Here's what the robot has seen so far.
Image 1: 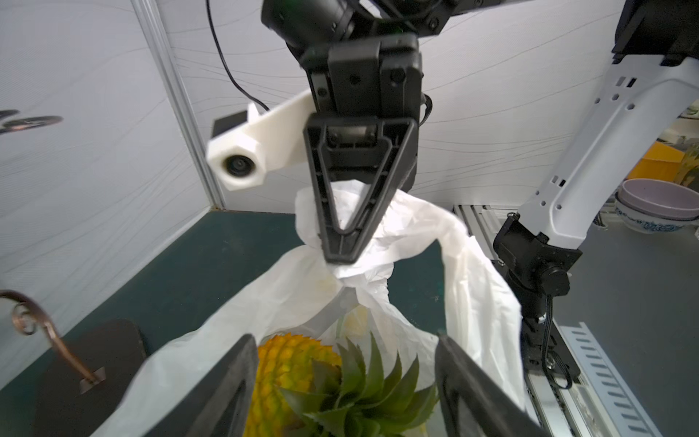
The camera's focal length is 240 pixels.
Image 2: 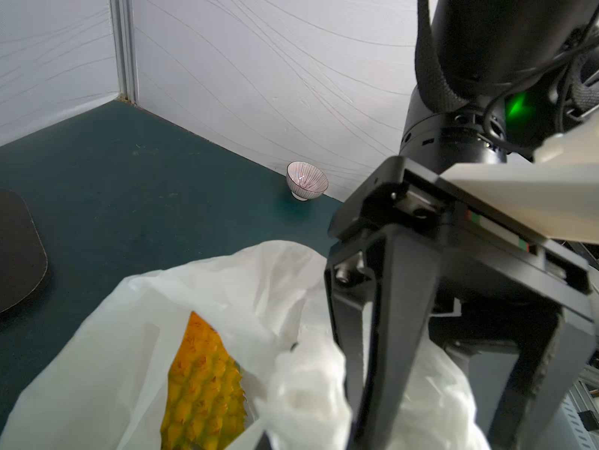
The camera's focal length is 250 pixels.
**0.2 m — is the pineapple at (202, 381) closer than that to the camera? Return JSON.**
{"value": false}

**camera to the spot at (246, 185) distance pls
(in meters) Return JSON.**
{"value_m": 0.617}

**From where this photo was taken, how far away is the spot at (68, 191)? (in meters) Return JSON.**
{"value_m": 0.442}

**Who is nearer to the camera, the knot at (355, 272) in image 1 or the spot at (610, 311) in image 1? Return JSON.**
{"value": "knot at (355, 272) in image 1"}

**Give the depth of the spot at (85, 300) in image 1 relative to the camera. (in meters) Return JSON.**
{"value_m": 0.467}

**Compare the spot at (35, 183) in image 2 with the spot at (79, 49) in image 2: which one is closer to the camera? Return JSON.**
{"value": "spot at (35, 183) in image 2"}

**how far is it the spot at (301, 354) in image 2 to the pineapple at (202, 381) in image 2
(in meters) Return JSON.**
{"value_m": 0.231}

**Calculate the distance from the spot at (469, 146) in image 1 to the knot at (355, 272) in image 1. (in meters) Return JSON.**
{"value_m": 0.571}

